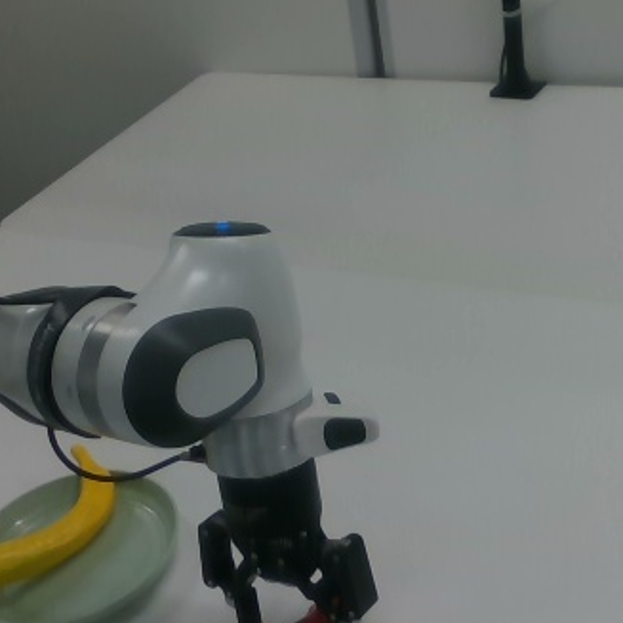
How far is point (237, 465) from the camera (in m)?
0.824
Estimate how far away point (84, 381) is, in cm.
73.6
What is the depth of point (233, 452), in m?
0.820
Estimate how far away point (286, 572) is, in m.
0.870
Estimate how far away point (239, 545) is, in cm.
90.0
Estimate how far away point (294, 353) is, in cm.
82.6
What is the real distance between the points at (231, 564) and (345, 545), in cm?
13.4
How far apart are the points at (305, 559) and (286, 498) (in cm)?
5.7
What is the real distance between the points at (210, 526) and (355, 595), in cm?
13.6
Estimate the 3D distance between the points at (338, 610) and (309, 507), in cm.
8.3
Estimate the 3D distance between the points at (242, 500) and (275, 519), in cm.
2.7
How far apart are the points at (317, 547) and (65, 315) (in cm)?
25.5
